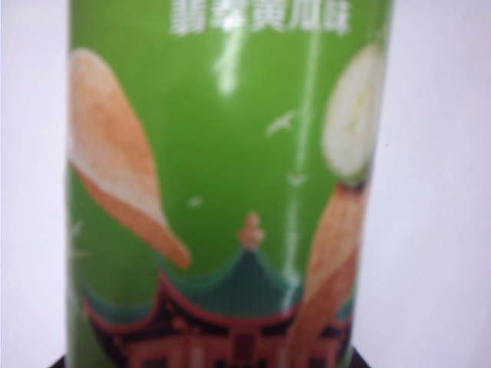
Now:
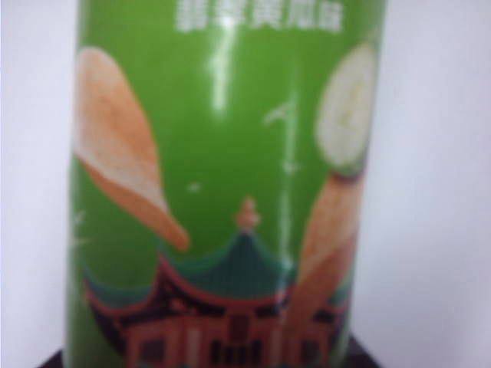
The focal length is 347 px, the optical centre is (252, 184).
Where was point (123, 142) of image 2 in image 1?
moved
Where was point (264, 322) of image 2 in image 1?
moved
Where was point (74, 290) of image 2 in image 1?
moved
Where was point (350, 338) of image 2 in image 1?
on the gripper
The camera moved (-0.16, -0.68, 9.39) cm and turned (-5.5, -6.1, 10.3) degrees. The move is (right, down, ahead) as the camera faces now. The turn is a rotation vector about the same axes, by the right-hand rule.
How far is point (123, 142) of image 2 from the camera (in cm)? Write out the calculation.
Same point in image 1: it moved, so can't triangulate
Depth by eye ≈ 5.8 cm
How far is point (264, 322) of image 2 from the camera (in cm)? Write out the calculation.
Same point in image 1: it moved, so can't triangulate
Depth by eye ≈ 6.1 cm
